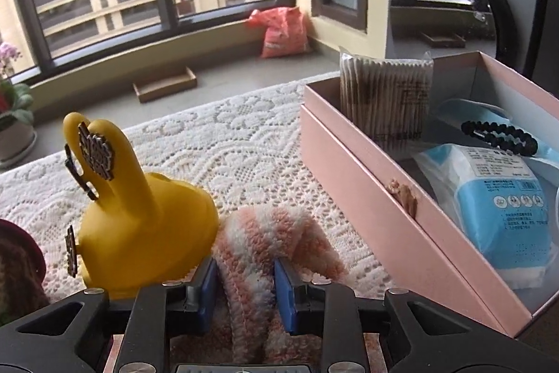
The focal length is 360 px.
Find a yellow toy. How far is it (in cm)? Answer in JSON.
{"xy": [149, 228], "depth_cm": 16.9}
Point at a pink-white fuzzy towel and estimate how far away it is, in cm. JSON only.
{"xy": [246, 332], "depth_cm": 11.0}
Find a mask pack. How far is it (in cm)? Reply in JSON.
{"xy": [486, 191], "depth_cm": 17.0}
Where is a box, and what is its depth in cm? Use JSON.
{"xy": [428, 257], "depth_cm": 14.7}
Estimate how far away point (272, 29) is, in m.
1.72
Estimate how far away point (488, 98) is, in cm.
27.2
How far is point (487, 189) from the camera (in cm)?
17.1
